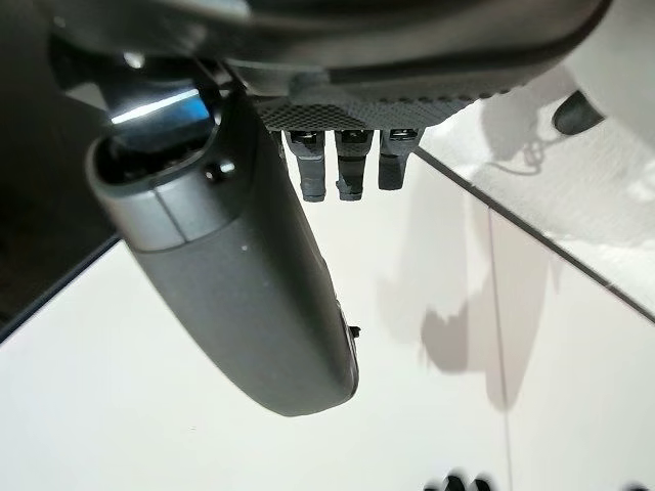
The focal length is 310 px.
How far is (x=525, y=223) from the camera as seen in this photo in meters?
0.62

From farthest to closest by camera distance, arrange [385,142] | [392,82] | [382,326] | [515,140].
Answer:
[515,140]
[382,326]
[385,142]
[392,82]

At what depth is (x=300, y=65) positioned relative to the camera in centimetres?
5.0

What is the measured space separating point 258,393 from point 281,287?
0.121ft

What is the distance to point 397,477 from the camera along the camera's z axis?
273 mm

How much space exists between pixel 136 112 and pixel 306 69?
28 mm

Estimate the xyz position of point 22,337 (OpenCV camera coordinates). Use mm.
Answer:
(-212, 57, 212)

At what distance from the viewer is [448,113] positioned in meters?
0.08

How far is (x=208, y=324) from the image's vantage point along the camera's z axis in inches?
2.50

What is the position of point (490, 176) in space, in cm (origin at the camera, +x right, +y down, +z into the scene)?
(30.7, -14.8, 58.5)

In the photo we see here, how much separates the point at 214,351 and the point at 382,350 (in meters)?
0.31

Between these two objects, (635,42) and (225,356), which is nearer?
(225,356)

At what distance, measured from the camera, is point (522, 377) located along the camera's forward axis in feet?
1.42

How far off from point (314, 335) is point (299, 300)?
0.040ft

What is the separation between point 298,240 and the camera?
6.4 centimetres

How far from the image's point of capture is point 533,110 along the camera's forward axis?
1.647ft

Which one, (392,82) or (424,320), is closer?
(392,82)

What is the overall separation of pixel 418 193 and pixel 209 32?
0.62 m

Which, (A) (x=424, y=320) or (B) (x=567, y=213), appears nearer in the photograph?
(A) (x=424, y=320)

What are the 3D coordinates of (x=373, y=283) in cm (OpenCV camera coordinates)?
(6.1, 3.9, 41.8)

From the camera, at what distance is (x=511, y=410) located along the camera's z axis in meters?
0.39

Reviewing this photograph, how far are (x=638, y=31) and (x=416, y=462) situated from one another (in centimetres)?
34.8

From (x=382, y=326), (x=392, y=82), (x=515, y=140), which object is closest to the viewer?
(x=392, y=82)
